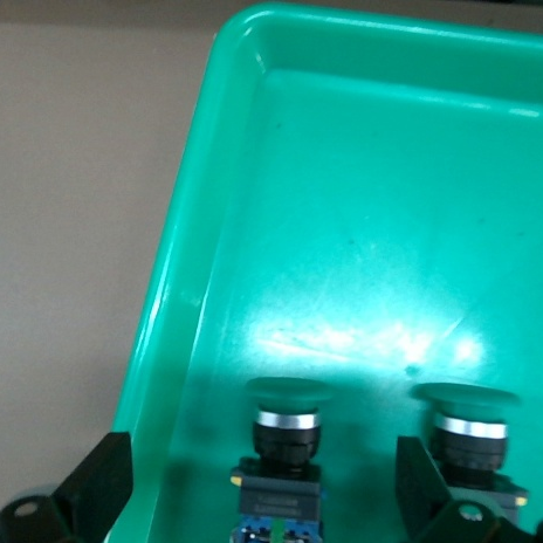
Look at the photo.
To grasp the green tray at (416, 204), the jaws have to slide right.
The remaining forward travel before the fingers are even with the green tray at (416, 204) is 76 mm.
